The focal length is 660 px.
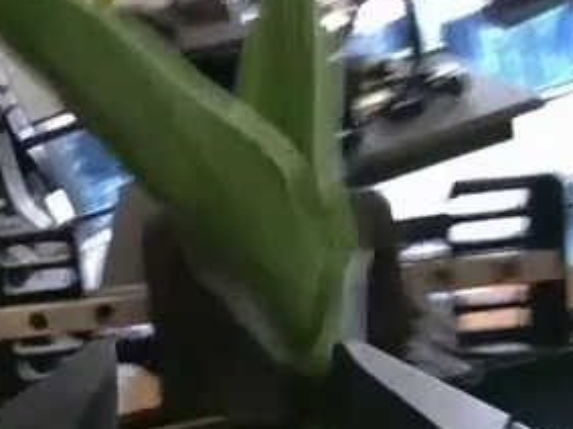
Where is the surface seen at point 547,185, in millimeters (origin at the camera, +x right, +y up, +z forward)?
(80, 9, 224)

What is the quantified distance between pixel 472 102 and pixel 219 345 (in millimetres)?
1042

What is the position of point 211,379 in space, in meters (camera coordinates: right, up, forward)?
(-0.022, -0.047, 0.184)

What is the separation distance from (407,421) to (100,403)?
39mm

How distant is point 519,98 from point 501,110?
4.3 centimetres

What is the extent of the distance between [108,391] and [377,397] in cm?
3.6

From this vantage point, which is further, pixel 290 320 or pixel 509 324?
pixel 509 324

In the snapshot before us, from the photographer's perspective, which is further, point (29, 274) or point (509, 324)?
point (509, 324)

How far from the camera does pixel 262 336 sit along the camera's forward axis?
15.3 cm

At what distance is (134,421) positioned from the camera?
815 mm

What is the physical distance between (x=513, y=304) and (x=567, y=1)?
2.588m

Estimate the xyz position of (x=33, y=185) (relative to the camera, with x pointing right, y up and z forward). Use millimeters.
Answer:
(-1097, 131, 2729)

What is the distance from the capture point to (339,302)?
151 millimetres

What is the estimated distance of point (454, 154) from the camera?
110.5 centimetres

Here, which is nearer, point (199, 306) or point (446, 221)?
point (199, 306)

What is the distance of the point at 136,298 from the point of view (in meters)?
0.198

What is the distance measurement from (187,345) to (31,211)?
2.639 m

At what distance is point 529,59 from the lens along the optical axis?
135.50 inches

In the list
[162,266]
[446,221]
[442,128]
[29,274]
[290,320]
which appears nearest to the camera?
[290,320]

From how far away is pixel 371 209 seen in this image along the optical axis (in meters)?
0.198

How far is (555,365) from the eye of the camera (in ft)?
2.452

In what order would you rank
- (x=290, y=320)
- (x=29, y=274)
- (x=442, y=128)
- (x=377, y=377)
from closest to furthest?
(x=377, y=377) < (x=290, y=320) < (x=29, y=274) < (x=442, y=128)

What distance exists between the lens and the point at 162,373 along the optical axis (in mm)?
185
